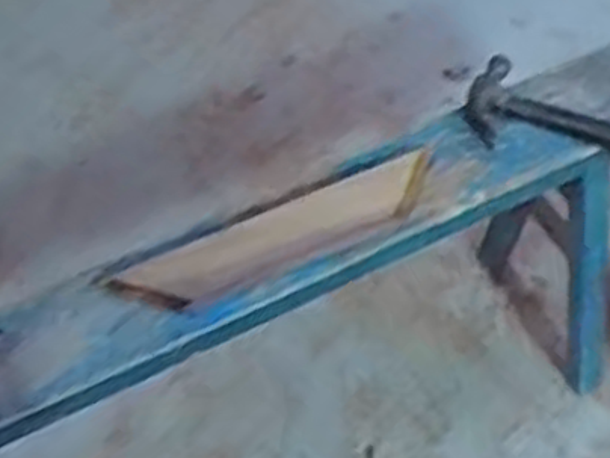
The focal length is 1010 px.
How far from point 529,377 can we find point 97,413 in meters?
0.669

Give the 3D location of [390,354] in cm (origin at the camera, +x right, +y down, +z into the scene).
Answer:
(13.6, 19.9, 158.3)

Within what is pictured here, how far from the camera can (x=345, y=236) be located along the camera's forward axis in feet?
3.704

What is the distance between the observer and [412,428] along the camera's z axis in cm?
152.7

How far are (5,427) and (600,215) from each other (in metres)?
0.756

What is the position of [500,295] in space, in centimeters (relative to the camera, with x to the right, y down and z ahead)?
(33.2, 11.3, 168.7)

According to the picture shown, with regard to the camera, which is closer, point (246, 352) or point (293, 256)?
point (293, 256)

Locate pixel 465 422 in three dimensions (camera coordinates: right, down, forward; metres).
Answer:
(0.248, 0.298, 1.526)

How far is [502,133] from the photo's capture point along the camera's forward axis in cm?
120.4

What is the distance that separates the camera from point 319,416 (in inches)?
61.62

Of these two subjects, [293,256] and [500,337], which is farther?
[500,337]

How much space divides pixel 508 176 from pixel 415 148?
4.50 inches

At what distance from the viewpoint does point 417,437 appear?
1.520 metres

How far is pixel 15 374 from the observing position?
3.591 ft

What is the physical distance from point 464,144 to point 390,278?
0.495 m

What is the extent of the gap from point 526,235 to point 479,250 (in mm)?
94

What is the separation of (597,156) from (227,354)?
686 millimetres

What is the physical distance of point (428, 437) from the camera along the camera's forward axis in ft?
4.974

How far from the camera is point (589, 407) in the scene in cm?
153.2

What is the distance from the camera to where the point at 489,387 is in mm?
1555
